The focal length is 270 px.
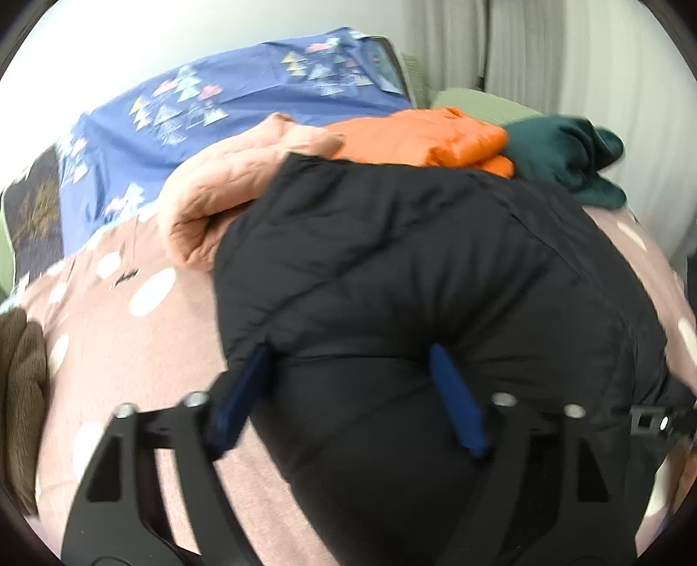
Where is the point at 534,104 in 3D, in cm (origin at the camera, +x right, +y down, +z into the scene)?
(76.8, -72.1, 74.1)

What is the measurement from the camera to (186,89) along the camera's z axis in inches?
25.48

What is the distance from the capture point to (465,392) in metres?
0.070

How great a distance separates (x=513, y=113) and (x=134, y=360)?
3.889 ft

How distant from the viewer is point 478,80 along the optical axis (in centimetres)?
90.6

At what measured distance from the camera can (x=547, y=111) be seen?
2.331 ft

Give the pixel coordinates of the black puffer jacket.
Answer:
(417, 278)

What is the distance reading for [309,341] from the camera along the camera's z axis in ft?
0.377

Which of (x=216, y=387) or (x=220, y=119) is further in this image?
(x=220, y=119)

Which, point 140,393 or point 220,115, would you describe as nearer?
point 140,393

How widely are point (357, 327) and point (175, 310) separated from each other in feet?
0.663

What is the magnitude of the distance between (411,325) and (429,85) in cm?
155.2

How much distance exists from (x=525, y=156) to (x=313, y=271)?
0.406 meters

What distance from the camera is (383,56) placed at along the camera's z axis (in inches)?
35.03

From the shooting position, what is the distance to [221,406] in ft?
0.213

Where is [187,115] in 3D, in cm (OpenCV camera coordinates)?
(-56.5, -56.7, 68.0)

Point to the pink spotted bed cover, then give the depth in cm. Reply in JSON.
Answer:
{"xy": [130, 348], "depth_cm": 19.0}

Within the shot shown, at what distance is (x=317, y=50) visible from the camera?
2.540 ft

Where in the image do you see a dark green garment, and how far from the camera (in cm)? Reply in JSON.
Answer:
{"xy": [566, 157], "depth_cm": 25.7}

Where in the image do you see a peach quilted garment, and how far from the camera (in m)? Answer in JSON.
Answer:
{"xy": [227, 191], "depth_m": 0.205}

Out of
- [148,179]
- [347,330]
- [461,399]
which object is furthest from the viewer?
[148,179]
